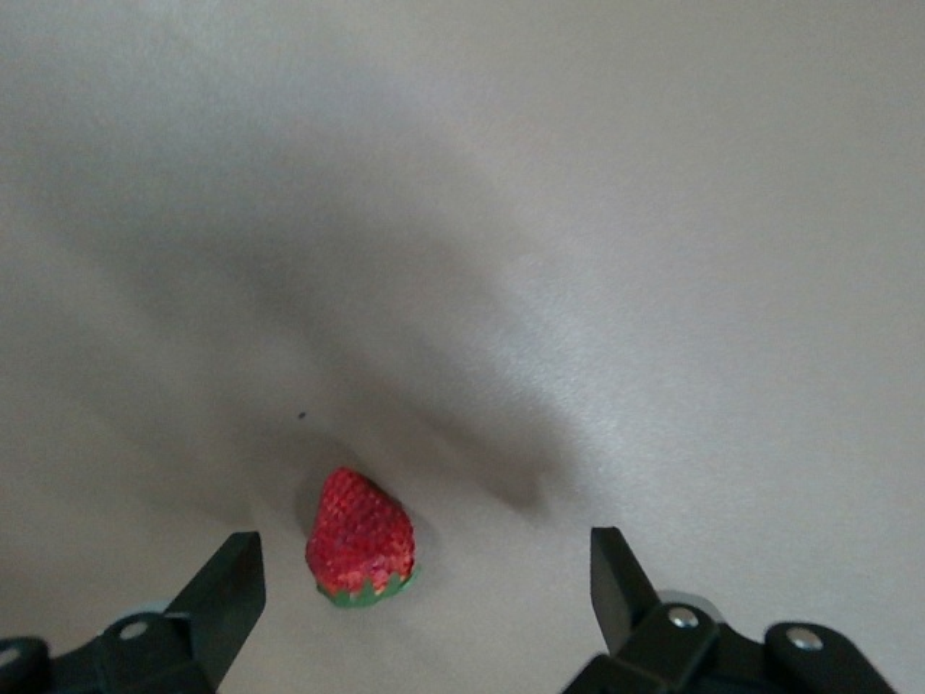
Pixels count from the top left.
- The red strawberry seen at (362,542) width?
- About 30 millimetres, judging by the image.
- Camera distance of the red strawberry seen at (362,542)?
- It's roughly 152 millimetres from the lens.
